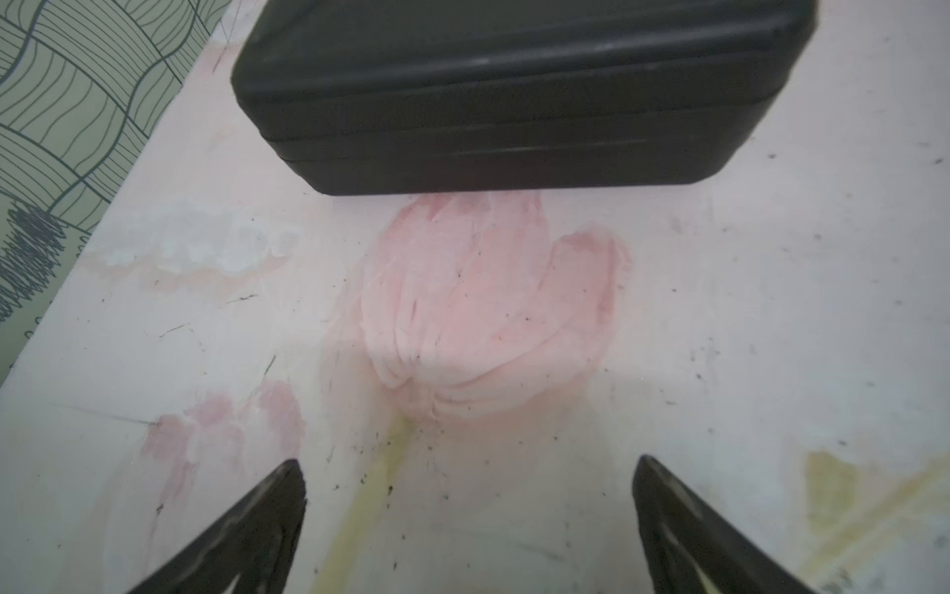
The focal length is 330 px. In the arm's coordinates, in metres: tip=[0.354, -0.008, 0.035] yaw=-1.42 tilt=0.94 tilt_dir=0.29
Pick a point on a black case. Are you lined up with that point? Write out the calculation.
Black case: pixel (397, 95)
Where the gripper would land if lowered vertically: (480, 475)
Gap right in the picture ~ -0.015 m
Gap up in the picture ~ 0.105 m
Picture right, in the arm's axes = (cos(yaw), sin(yaw)) = (cos(-1.42), sin(-1.42)) = (0.150, -0.989)
Picture up, in the arm's axes = (-sin(yaw), cos(yaw)) = (0.989, 0.150)
Move = gap right * picture right + gap up * picture up = -0.015 * (0.150, -0.989) + 0.105 * (0.989, 0.150) = (0.102, 0.031) m
New position = tip + move = (0.354, -0.008) + (0.102, 0.031) = (0.456, 0.023) m
Length of the move = sqrt(0.102**2 + 0.031**2) = 0.107 m
Lined up (within 0.02 m)? 0.107 >= 0.02, so no
